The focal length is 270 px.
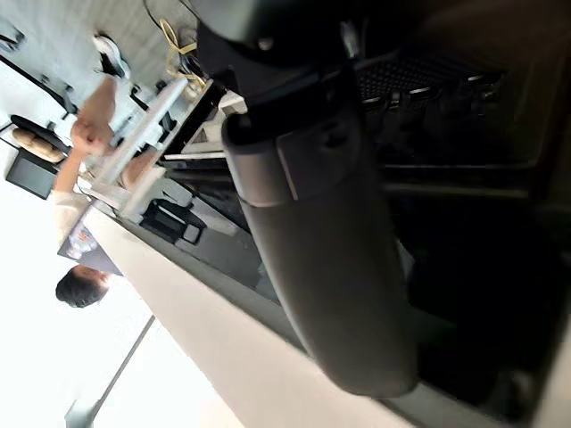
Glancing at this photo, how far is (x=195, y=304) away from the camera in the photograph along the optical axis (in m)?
0.159

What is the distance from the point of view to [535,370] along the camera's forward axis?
0.279 feet

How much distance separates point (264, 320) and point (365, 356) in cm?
6.9

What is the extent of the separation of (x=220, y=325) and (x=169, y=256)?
96 millimetres

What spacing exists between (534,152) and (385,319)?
98 mm

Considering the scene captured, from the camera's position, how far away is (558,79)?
4.04 inches

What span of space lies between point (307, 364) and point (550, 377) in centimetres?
7.7

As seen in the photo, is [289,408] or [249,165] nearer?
[249,165]

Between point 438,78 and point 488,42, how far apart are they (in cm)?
2.3

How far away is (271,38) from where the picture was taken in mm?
42

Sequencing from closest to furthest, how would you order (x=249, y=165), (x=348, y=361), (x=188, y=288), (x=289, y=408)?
(x=249, y=165) → (x=348, y=361) → (x=289, y=408) → (x=188, y=288)

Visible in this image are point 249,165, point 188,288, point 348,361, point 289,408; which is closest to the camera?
point 249,165

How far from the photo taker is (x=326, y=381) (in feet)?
0.304

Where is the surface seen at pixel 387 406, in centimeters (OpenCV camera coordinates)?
(3.0, 6.0, 8.6)

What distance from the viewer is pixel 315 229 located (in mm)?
51

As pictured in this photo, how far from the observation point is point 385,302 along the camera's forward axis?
2.39 inches

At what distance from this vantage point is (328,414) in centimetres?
8.9

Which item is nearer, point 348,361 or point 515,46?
point 348,361

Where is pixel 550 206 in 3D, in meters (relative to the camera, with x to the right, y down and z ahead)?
(0.101, -0.004, 0.105)

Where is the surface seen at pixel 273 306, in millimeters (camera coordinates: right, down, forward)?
(-10, 45, 137)

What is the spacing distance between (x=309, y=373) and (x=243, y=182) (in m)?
0.080

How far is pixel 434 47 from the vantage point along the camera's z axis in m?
0.111

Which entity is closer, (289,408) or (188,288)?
(289,408)
